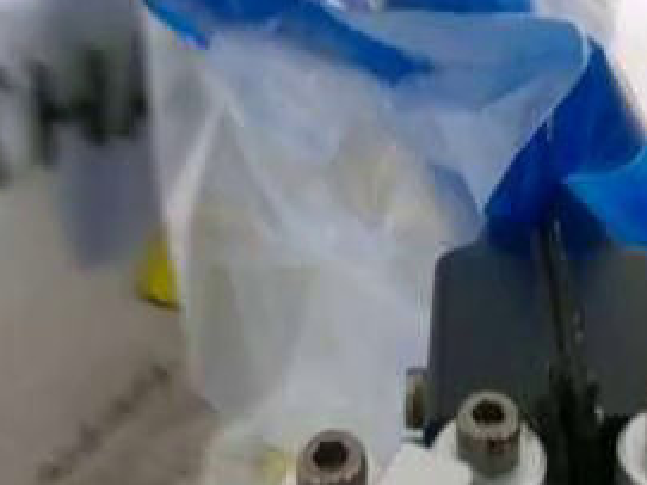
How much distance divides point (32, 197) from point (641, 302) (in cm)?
24.7

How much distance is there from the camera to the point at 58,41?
0.285 meters

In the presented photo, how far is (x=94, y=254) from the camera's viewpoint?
32.9cm

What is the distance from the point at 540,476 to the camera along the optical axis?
8.5 centimetres

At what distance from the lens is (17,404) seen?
347 mm

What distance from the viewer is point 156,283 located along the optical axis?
1.145 ft

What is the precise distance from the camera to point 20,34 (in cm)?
27.9

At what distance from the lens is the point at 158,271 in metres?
0.347

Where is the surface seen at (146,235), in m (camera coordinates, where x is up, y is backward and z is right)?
(0.002, -0.336, -0.069)

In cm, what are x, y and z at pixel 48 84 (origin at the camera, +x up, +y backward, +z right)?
(4.1, -29.0, -9.2)

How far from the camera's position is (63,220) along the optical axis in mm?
315

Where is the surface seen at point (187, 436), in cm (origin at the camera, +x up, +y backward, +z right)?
(-7.3, -41.0, -6.5)

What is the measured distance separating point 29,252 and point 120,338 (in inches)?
2.16

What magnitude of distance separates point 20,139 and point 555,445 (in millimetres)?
243

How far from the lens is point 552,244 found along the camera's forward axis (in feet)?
0.397
